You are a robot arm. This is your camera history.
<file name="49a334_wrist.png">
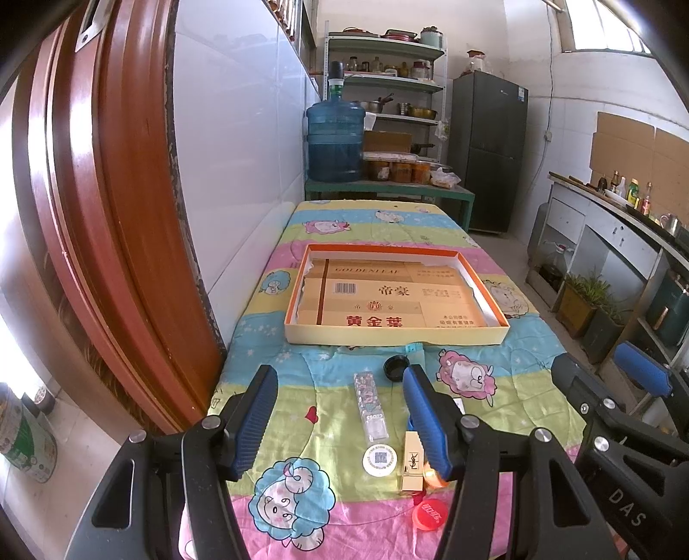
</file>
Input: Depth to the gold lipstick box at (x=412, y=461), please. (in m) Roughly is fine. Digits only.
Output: 0.19
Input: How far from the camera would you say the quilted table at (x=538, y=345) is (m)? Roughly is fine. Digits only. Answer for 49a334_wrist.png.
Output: 0.32
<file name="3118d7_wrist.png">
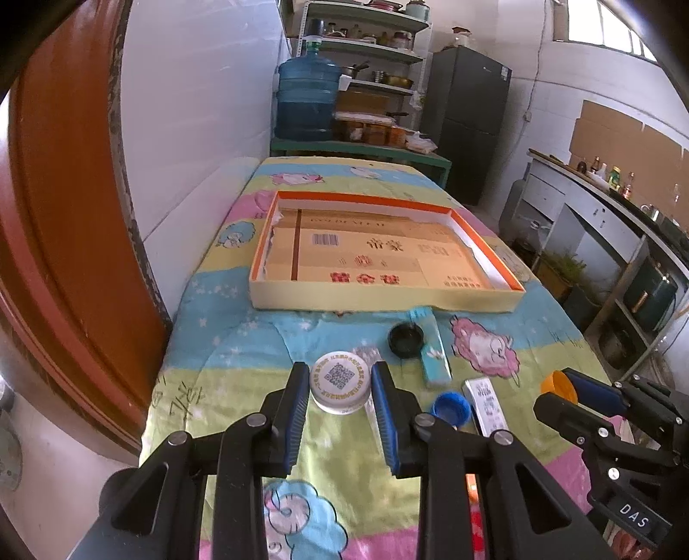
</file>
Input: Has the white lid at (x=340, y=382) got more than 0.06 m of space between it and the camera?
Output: yep
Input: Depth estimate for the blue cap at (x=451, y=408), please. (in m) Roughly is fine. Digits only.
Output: 0.18
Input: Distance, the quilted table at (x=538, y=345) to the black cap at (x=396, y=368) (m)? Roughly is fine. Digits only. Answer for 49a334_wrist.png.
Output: 0.24
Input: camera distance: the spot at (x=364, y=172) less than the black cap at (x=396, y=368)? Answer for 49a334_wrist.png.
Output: nope
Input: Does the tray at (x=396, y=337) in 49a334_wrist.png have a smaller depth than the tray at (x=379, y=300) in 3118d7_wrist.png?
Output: nope
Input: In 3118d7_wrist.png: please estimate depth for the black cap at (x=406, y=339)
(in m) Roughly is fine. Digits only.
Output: 0.21
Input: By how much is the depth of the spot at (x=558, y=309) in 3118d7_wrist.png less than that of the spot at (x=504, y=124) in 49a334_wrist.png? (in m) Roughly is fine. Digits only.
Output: 1.19
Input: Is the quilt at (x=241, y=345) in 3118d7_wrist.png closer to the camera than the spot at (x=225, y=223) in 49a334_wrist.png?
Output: yep
